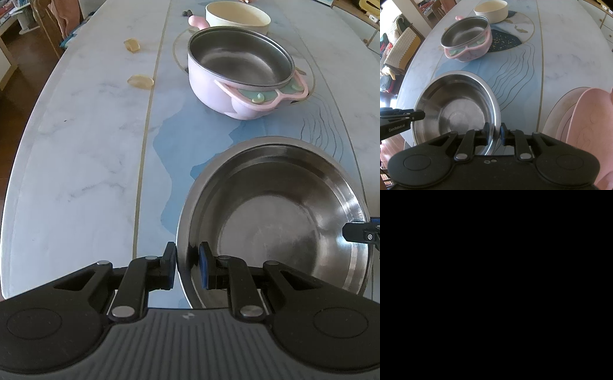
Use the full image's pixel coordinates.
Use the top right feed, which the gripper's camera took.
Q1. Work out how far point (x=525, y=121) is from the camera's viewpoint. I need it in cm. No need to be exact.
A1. Its depth is about 20 centimeters.

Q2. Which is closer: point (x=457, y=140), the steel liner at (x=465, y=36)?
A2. Looks like point (x=457, y=140).

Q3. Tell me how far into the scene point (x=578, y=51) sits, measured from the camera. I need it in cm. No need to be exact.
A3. Approximately 22 centimeters.

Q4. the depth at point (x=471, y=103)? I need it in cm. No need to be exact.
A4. Close to 19 centimeters.

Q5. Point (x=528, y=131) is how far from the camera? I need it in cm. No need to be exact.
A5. Point (x=528, y=131) sits about 19 centimeters away.

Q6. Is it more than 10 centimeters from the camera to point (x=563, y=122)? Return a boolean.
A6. true

